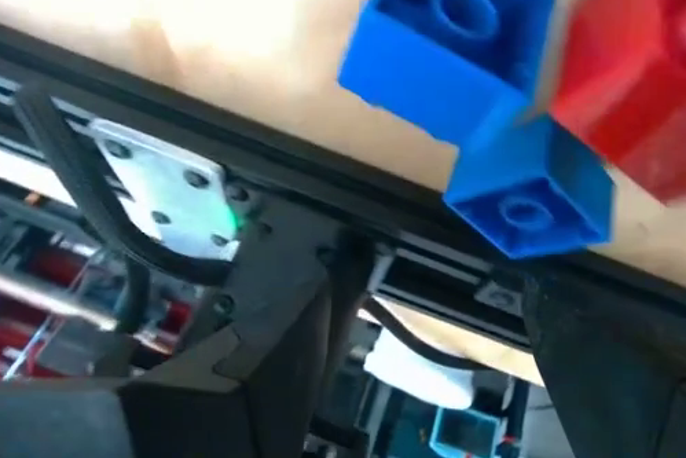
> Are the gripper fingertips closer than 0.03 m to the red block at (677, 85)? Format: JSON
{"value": false}
